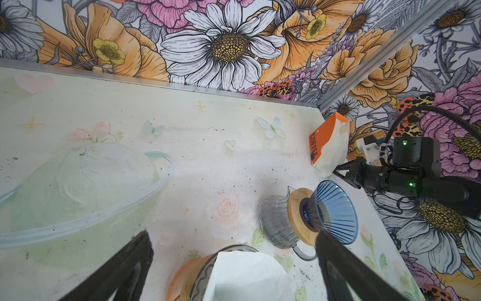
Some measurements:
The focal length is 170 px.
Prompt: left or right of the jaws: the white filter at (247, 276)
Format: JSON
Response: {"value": "right"}

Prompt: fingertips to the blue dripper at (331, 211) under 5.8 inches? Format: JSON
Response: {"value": false}

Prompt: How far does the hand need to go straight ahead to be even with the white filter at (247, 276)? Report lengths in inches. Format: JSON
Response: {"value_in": 1.7}

